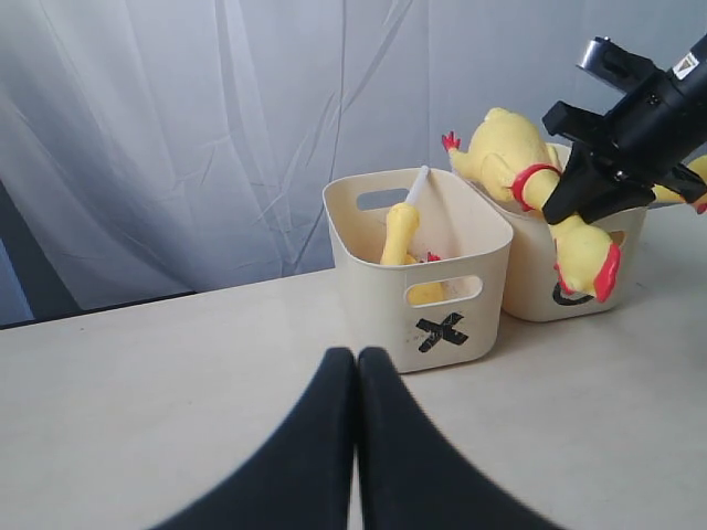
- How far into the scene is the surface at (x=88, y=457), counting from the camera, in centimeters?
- The surface at (x=88, y=457) lies at roughly 51.4 cm from the camera.
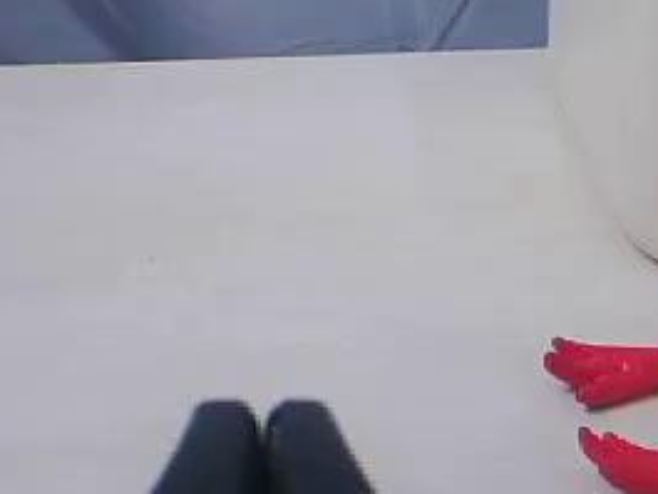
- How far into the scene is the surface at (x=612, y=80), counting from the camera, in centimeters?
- The surface at (x=612, y=80) lies at roughly 50.1 cm from the camera.
